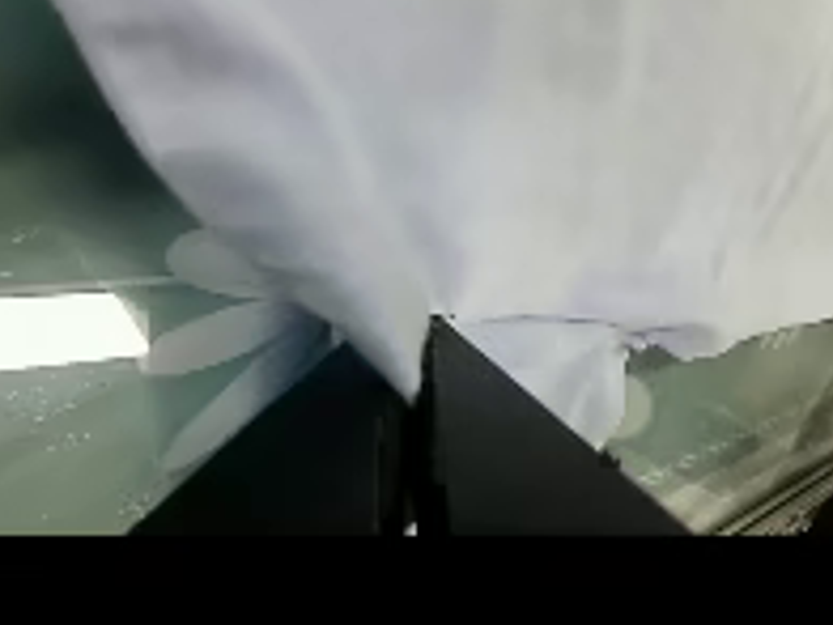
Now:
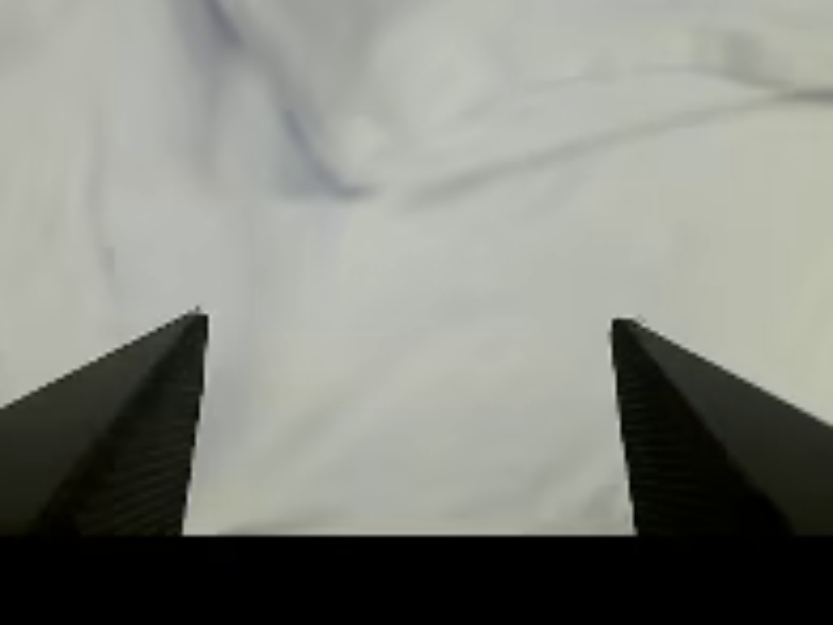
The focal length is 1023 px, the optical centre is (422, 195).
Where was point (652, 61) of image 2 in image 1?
out of view
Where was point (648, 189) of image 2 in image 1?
out of view
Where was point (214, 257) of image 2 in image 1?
out of view
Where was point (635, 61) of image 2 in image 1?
out of view
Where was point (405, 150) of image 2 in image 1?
out of view
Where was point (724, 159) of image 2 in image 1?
out of view
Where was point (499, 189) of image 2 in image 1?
out of view
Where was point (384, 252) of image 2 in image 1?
out of view
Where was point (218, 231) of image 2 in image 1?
out of view
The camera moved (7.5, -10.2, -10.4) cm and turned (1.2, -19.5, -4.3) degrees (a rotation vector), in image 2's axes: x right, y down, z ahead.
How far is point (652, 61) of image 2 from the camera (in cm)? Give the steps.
In image 1: out of view, so can't triangulate
Depth by eye ~ 26.9 cm
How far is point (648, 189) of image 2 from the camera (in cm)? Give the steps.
In image 1: out of view, so can't triangulate
Depth by eye ~ 29.2 cm
